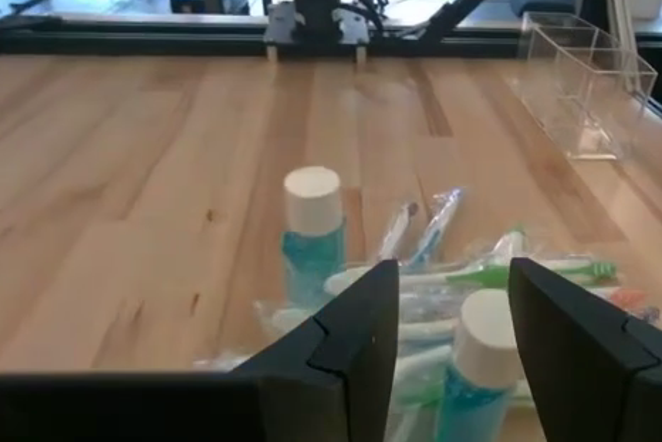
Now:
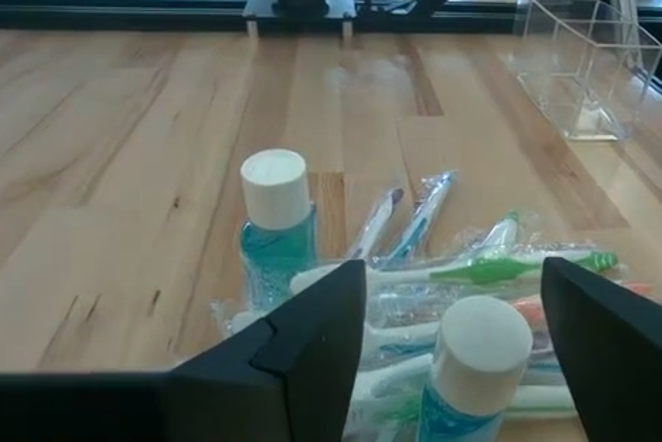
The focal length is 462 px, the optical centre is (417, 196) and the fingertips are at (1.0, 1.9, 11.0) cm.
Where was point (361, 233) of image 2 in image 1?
[381, 242]
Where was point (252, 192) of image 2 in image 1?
[293, 203]
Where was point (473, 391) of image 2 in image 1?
[488, 366]
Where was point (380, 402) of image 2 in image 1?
[404, 387]
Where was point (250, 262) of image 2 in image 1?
[291, 265]
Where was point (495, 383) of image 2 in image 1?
[506, 359]
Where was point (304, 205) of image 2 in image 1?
[337, 215]
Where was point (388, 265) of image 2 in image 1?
[407, 269]
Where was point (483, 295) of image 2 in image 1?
[497, 290]
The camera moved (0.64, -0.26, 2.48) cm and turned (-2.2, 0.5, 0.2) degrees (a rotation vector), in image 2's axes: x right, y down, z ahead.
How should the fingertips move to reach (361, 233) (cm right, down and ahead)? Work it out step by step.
In image 1: (381, 242)
Lens distortion: small
With the camera's turn undone = (381, 242) rotated by (2.2, -0.5, -0.2) degrees = (377, 224)
Parallax in x = 377 − 361 = 16 px
Pixels from centre = 377 − 417 = -40 px
Depth = (focal length × move right − pixels from centre × move ahead) ÷ parallax = (462 × 0.64 − (-40) × 2.48) ÷ 16 = (295.68 − (-99.2)) ÷ 16 = 394.88 ÷ 16 = 24.7 cm
Right of the camera = (x − centre x) × depth ÷ focal length = (361 − 417) × 24.7 ÷ 462 = -3.0 cm
Down from the camera = (y − centre y) × depth ÷ focal length = (233 − 196) × 24.7 ÷ 462 = 2.0 cm
From the fingertips = (right, down, depth) − fingertips = (-3.0, 2.0, 24.7) − (1.0, 1.9, 11.0) = (-4.0, 0.1, 13.7) cm
Is that point where the fingertips would close? no
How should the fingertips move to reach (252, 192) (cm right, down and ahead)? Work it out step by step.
In image 1: (293, 203)
Lens distortion: small
With the camera's turn undone = (293, 203) rotated by (2.2, -0.5, -0.2) degrees = (289, 186)
Parallax in x = 289 − 252 = 37 px
Pixels from centre = 289 − 417 = -128 px
Depth = (focal length × move right − pixels from centre × move ahead) ÷ parallax = (462 × 0.64 − (-128) × 2.48) ÷ 37 = (295.68 − (-317.44)) ÷ 37 = 613.12 ÷ 37 = 16.6 cm
Right of the camera = (x − centre x) × depth ÷ focal length = (252 − 417) × 16.6 ÷ 462 = -5.9 cm
Down from the camera = (y − centre y) × depth ÷ focal length = (192 − 196) × 16.6 ÷ 462 = -0.1 cm
From the fingertips = (right, down, depth) − fingertips = (-5.9, -0.1, 16.6) − (1.0, 1.9, 11.0) = (-6.9, -2.0, 5.6) cm
Is that point where the fingertips would close? no
